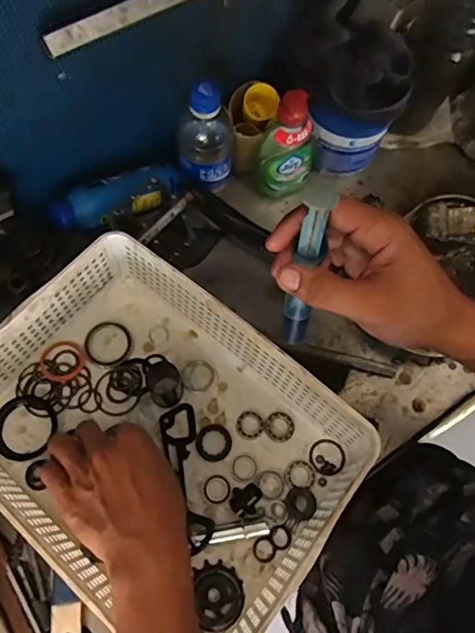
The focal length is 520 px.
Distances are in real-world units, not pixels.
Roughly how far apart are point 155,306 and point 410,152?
38.7 centimetres

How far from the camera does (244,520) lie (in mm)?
476

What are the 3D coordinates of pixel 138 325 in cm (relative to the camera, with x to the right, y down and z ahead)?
(-10.8, 1.0, 55.8)

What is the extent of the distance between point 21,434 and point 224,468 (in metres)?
0.20

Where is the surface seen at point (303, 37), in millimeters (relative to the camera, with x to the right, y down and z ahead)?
(69, -293, 526)

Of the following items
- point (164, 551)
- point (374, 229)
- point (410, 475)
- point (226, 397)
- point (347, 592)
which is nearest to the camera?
point (374, 229)

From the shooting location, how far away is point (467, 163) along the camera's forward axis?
66.9cm

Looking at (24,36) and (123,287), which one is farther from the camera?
(123,287)

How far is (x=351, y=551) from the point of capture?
489mm

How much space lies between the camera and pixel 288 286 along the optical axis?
0.34 m

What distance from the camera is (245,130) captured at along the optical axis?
593mm

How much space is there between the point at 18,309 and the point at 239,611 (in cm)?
32.8

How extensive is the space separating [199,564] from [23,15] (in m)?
0.48

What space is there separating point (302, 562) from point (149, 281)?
30.6cm

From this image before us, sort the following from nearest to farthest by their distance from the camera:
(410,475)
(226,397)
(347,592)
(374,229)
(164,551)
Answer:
(374,229) → (164,551) → (347,592) → (226,397) → (410,475)

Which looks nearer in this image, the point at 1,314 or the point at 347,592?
the point at 347,592

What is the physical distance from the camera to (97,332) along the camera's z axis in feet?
1.80

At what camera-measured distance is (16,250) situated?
561mm

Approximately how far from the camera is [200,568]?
47.4cm

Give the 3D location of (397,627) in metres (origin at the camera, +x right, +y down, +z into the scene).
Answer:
(0.100, 0.195, 0.342)

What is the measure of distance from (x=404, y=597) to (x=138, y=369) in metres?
0.31

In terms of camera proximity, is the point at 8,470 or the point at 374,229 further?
the point at 8,470

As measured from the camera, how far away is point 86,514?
394mm
